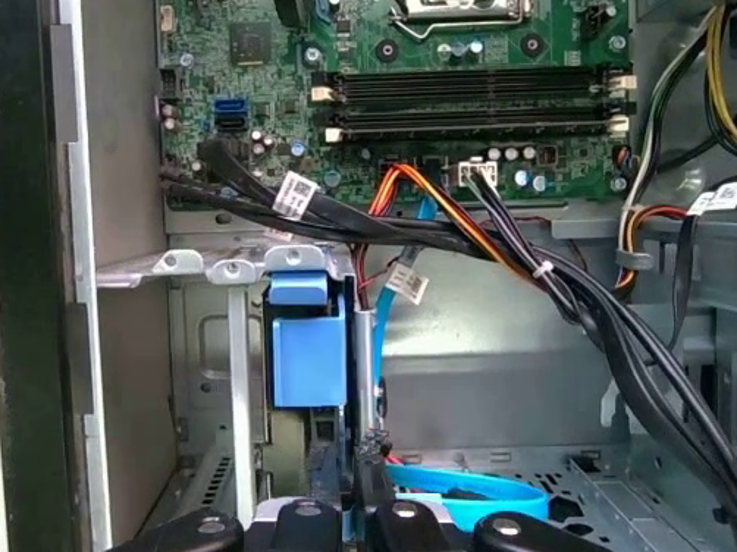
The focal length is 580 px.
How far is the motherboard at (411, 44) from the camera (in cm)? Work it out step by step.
Physical size ≈ 24.3 cm
Edges: (159, 44), (629, 44)
Size in the image = 629 - 159 = 470 px
Distance from the camera = focal length × physical size / size in the image = 580 × 24.3 / 470 = 30.0 cm
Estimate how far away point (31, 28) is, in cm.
14.9
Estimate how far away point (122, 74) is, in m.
0.250
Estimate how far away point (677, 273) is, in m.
0.241
